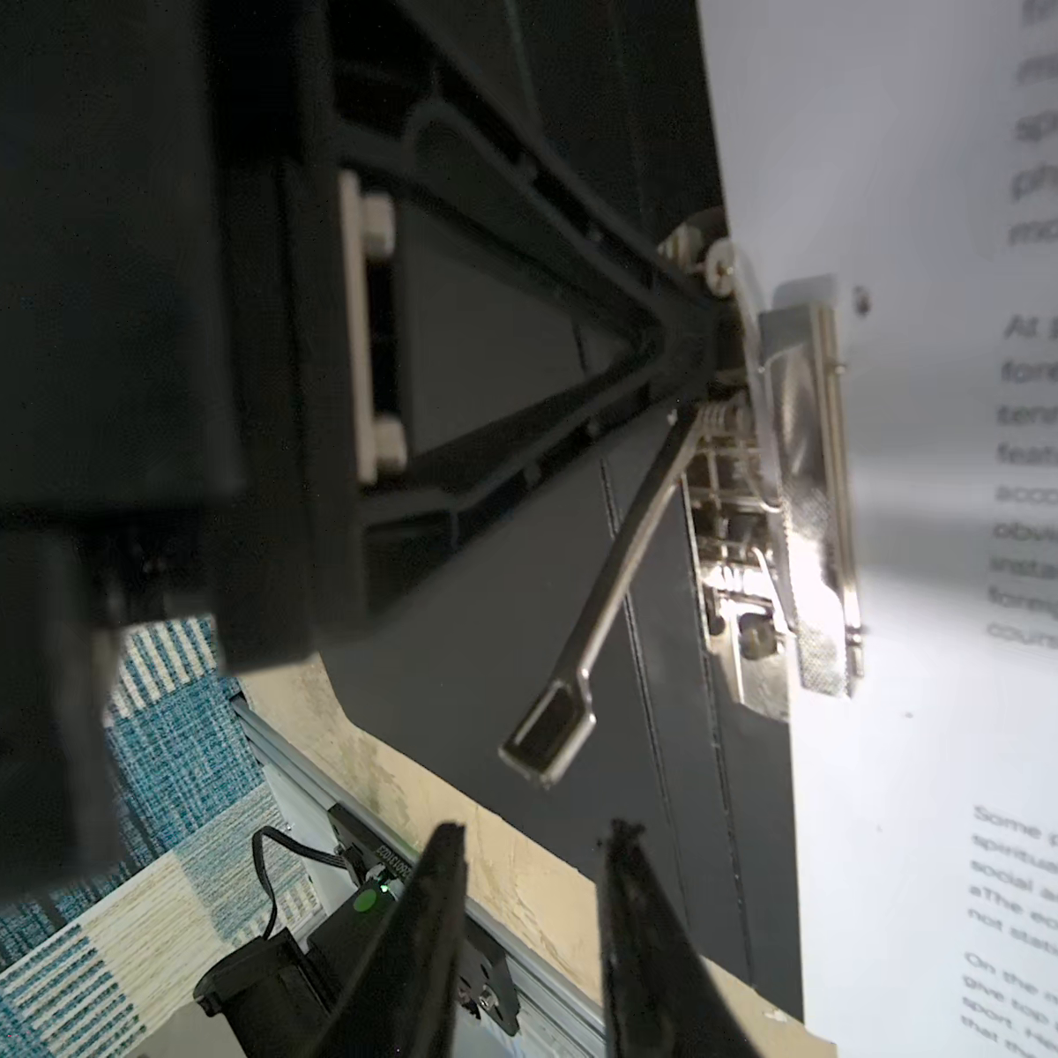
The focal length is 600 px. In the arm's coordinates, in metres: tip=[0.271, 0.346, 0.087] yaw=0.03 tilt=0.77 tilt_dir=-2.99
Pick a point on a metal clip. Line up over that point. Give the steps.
Metal clip: at (799, 512)
Spot straight below the gripper: (734, 640)
Gap right in the image ≈ 0.007 m
Gap up in the image ≈ 0.036 m
Image right, in the arm's axes = (cos(yaw), sin(yaw)) = (cos(0.03), sin(0.03)) = (1.000, 0.030)
Image up, in the arm's axes = (-sin(yaw), cos(yaw)) = (-0.030, 1.000)
Move = gap right × image right + gap up × image up = 0.007 × (1.000, 0.030) + 0.036 × (-0.030, 1.000) = (0.006, 0.036) m
Target = tip + move = (0.271, 0.346) + (0.006, 0.036) = (0.277, 0.382) m
Length of the move = √(0.006² + 0.036²) = 0.036 m
Lined up before moving (within 0.02 m)? 0.036 ≥ 0.02, so no
